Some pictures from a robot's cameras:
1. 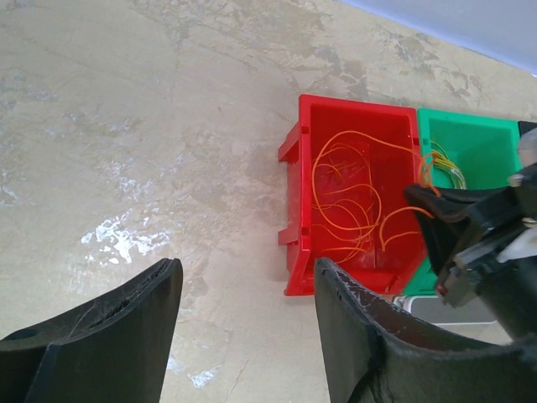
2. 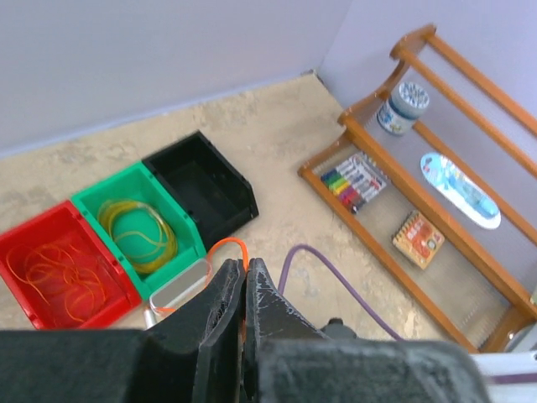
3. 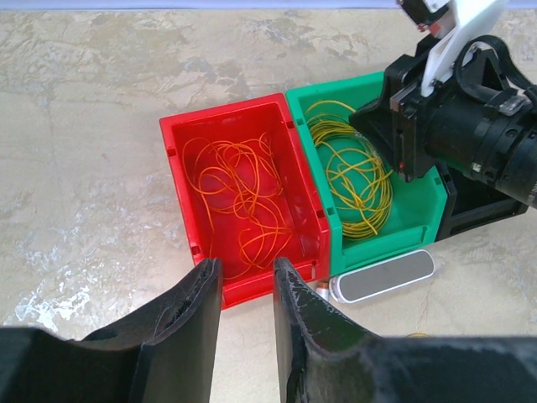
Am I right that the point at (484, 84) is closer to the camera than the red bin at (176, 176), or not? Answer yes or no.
Yes
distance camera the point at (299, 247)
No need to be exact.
385 mm
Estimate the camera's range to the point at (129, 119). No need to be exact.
402 mm
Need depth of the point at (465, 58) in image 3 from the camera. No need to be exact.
239 mm
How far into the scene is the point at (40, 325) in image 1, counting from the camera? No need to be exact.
78 mm
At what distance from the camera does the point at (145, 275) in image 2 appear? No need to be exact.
560 mm
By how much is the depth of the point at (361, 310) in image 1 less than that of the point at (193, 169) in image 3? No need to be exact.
282 mm
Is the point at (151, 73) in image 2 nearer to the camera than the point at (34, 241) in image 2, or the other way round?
The point at (34, 241) in image 2
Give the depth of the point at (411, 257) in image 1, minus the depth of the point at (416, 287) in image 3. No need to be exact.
-65 mm
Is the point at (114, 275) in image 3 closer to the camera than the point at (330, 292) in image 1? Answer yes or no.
No
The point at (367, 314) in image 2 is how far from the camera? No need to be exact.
641 mm
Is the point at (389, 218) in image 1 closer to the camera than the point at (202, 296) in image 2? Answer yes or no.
No
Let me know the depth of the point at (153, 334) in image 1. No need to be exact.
108 mm
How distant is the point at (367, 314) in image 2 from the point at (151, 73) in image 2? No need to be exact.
586 mm
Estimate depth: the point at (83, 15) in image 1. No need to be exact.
372 mm
